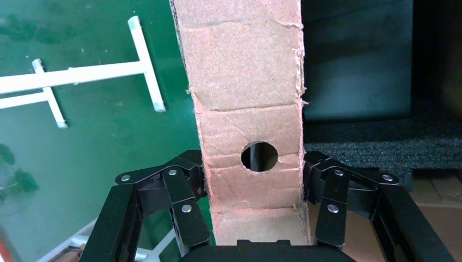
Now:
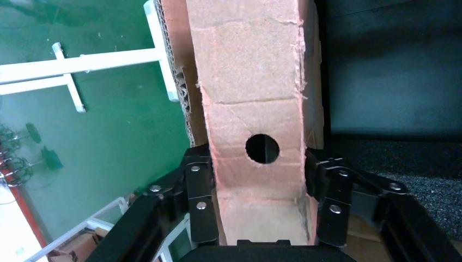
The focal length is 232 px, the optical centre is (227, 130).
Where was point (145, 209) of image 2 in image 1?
on the gripper
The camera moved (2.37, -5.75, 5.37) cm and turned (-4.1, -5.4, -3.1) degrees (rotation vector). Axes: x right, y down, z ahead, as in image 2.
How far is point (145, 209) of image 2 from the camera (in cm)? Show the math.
Match in image 1: it moves with the camera, so can't triangulate
Depth by eye: about 9.4 cm
